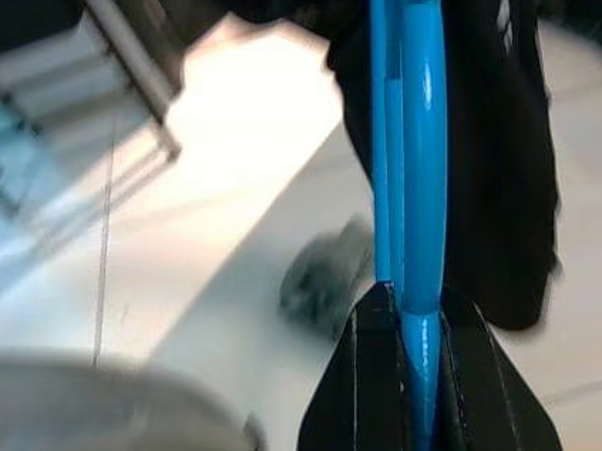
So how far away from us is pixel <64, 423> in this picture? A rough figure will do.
35 centimeters from the camera.
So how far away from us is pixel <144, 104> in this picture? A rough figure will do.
118 centimeters from the camera.
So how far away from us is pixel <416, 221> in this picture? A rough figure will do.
8 centimeters from the camera.
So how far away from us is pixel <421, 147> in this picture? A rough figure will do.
7 centimeters from the camera.
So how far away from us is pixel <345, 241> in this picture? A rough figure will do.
104 centimeters from the camera.
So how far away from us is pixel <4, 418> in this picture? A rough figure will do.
33 centimeters from the camera.
